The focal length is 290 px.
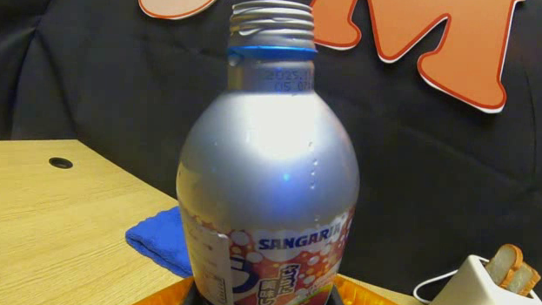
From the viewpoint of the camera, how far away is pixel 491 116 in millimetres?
321

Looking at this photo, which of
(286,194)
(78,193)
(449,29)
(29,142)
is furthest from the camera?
(29,142)

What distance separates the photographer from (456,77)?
32.8 cm

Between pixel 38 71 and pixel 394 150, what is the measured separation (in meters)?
0.91

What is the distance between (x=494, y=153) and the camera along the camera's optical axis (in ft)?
1.07

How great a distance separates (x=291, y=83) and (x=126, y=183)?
1.716ft

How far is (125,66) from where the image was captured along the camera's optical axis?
0.51 meters

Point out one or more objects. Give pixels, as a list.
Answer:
- upright water bottle (267, 188)

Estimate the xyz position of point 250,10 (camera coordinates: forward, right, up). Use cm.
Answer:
(7.7, -0.6, 5.0)

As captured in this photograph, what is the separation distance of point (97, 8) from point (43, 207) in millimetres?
546

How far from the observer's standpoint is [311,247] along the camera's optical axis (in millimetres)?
80

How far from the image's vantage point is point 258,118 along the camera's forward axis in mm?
78

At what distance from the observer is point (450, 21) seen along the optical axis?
12.19 inches

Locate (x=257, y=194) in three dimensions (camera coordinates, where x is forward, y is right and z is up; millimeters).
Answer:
(73, -4, -13)

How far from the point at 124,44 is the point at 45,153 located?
325 millimetres

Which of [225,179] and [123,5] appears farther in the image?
[123,5]

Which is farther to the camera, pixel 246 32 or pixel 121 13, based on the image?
pixel 121 13

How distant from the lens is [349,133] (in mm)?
407
